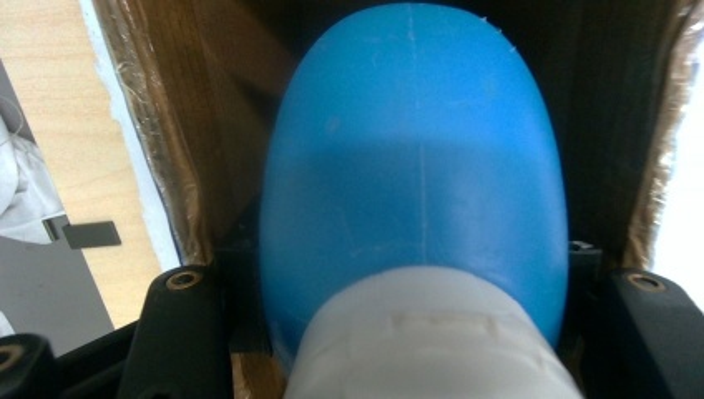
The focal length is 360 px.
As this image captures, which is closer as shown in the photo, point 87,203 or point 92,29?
point 92,29

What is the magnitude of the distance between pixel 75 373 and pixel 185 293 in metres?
0.025

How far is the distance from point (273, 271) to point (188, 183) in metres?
0.027

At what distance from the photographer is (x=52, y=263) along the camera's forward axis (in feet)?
3.583

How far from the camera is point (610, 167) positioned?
3.10 inches

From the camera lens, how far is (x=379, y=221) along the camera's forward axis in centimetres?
6.6

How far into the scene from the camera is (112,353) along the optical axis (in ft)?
0.233

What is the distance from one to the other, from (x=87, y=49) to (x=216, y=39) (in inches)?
8.18

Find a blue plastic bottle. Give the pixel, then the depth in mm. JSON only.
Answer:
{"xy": [415, 175], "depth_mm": 65}

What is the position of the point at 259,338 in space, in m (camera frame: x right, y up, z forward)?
(-0.021, -0.032, 0.083)

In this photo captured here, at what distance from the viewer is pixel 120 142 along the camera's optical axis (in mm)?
262

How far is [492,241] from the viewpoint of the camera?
0.067 metres

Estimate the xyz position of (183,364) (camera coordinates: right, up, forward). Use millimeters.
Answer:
(-26, -25, 54)

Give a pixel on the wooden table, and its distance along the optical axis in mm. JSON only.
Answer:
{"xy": [52, 140], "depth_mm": 267}

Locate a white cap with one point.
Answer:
[432,341]

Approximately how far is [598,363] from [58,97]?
333 millimetres

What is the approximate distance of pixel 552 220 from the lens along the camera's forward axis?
2.77 inches

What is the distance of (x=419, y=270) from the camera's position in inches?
2.54

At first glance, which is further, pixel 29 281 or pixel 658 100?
pixel 29 281

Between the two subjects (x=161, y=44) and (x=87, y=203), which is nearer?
(x=161, y=44)
